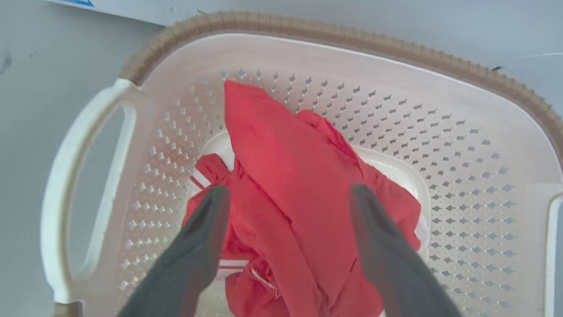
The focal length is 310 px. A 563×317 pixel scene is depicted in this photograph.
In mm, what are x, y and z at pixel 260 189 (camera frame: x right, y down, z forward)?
(-14, 21, 206)

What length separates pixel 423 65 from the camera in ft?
0.70

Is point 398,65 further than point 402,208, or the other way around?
point 402,208

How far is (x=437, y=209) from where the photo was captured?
0.32 metres

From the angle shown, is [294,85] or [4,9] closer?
[294,85]

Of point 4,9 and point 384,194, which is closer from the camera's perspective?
point 384,194

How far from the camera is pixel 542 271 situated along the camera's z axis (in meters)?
0.20

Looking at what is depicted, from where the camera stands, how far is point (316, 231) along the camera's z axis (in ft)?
0.64

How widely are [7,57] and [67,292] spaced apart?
0.32 meters

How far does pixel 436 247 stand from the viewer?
12.14 inches

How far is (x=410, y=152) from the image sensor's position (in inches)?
12.24

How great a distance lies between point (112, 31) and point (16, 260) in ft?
0.84

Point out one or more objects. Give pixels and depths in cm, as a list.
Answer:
- basket [524,95]: 20.6 cm
- clothes [297,223]: 18.9 cm

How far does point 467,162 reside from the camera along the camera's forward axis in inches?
10.63

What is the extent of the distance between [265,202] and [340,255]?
0.06m

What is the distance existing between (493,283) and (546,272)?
4.4 cm

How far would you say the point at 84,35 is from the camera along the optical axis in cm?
35.3

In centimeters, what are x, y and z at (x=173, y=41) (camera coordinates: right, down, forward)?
(-6.7, -7.3, 20.0)
